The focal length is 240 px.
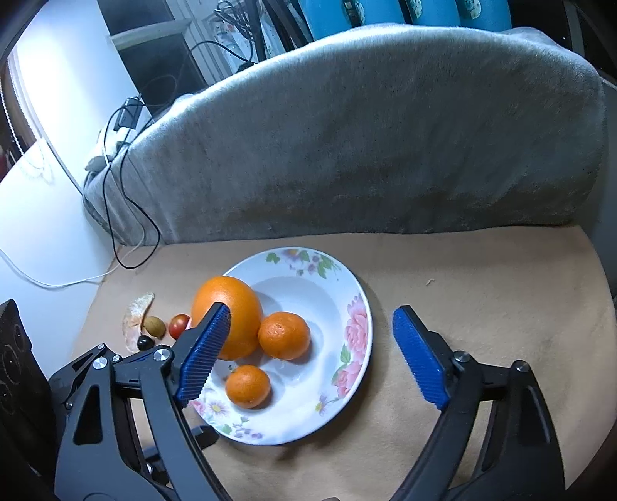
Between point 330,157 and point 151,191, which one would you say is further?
point 151,191

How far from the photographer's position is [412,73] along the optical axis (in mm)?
115

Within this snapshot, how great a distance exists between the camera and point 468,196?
0.172 meters

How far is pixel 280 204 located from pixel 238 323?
12.8 cm

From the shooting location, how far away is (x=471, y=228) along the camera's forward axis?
19.8 cm

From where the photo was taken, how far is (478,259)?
0.580ft

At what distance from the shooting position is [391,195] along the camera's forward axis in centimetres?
19.9

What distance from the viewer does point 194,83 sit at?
733 millimetres

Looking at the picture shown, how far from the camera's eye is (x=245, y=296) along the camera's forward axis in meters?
0.183

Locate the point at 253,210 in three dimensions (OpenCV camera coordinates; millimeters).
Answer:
(-63, -36, 260)

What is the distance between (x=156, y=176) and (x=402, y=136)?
0.918 ft

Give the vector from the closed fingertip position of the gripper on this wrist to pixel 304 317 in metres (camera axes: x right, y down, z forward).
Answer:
(-0.006, 0.028, 0.071)

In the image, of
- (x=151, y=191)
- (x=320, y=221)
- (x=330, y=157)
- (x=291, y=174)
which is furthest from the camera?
(x=151, y=191)

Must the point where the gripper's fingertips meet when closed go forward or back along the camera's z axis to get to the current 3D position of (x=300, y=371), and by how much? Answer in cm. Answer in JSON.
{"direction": "forward", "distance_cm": 3.9}

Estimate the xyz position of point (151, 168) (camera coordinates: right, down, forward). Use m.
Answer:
(-0.198, -0.093, 0.239)

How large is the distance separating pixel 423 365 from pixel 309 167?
0.171 m

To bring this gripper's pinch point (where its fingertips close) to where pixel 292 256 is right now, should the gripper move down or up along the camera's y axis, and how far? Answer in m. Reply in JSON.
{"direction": "up", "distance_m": 0.024}

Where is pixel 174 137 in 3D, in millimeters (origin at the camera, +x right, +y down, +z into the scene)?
(-139, -108, 196)

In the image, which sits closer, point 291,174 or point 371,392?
point 371,392

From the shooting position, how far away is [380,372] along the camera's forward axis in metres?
0.151

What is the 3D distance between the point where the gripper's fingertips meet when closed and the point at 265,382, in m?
0.075

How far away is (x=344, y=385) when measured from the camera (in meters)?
0.131

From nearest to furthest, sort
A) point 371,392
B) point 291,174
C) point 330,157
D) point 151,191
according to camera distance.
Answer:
point 371,392
point 330,157
point 291,174
point 151,191

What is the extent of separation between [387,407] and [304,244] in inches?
7.41

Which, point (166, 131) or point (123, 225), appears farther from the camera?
point (123, 225)

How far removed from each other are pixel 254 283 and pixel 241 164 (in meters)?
0.117

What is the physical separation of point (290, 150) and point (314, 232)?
0.342ft
